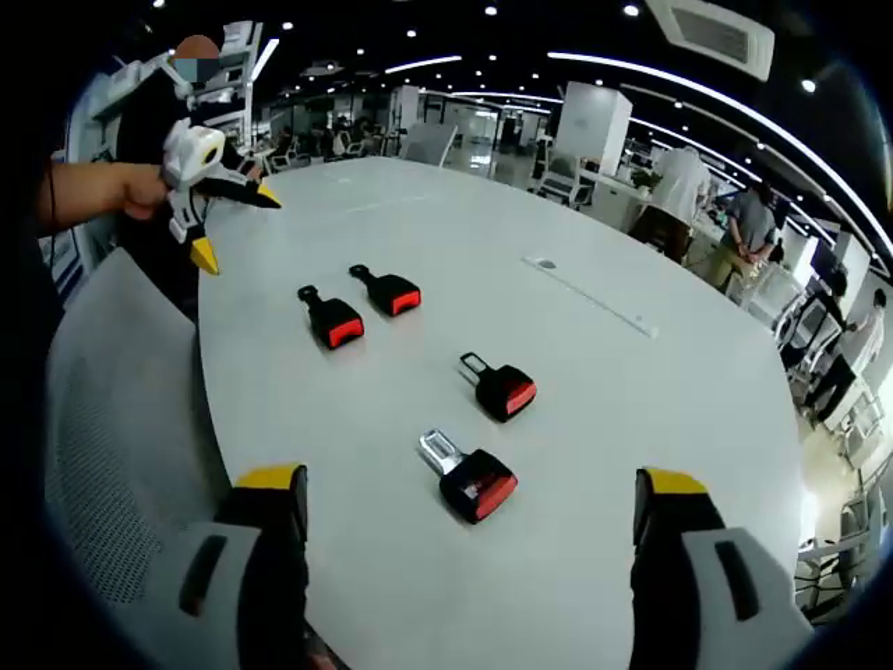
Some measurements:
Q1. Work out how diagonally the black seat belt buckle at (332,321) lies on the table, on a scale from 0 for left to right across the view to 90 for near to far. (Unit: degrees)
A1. 45

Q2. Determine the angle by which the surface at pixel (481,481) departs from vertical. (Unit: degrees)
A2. 88

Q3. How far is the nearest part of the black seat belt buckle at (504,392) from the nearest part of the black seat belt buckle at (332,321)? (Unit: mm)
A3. 117

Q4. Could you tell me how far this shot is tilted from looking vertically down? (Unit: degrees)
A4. 49

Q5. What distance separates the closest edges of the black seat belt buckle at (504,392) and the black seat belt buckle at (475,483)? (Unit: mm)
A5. 49

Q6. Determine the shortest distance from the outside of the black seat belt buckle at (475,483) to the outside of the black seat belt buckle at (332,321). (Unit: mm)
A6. 144

